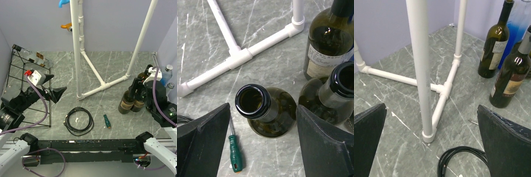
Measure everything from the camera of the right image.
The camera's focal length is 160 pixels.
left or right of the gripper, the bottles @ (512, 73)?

right

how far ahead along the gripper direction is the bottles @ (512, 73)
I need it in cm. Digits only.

23.7

